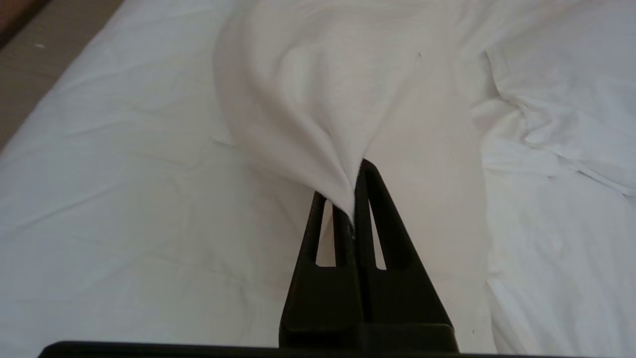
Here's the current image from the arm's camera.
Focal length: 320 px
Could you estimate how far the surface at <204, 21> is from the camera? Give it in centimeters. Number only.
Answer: 50.7
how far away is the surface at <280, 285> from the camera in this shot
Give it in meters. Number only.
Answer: 0.364
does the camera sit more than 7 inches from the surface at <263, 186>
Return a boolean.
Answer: true
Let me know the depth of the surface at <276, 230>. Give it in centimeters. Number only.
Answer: 39.3
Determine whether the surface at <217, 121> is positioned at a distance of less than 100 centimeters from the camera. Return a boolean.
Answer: true
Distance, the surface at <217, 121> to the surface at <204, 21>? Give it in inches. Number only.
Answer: 7.4
